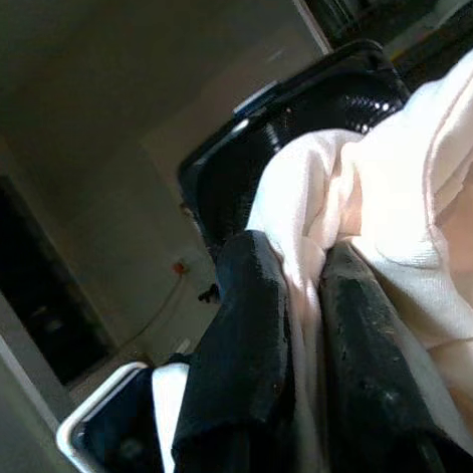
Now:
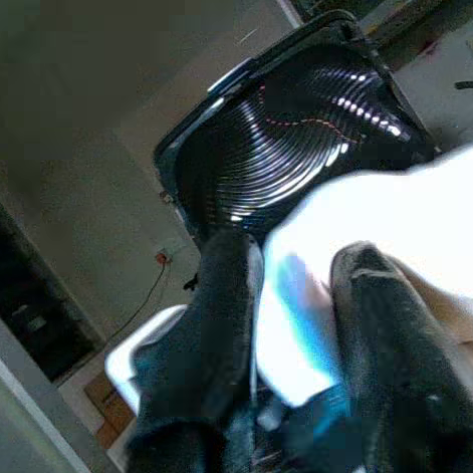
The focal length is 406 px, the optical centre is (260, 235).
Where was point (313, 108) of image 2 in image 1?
hidden
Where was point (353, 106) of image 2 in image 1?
hidden
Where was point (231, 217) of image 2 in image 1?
hidden
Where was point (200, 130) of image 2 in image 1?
[224, 149]
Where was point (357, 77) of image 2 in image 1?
[380, 106]
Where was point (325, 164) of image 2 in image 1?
hidden
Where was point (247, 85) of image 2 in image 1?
[272, 109]
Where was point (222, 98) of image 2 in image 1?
[247, 121]
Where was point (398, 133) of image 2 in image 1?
hidden
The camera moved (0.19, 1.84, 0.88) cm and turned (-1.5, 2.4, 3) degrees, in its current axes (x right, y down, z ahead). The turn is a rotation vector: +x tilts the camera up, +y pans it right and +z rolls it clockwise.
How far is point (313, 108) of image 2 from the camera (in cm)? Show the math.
In image 1: hidden, so can't triangulate
Estimated depth ≈ 72.5 cm
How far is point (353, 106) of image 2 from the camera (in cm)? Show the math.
In image 1: hidden, so can't triangulate
Estimated depth ≈ 70.1 cm
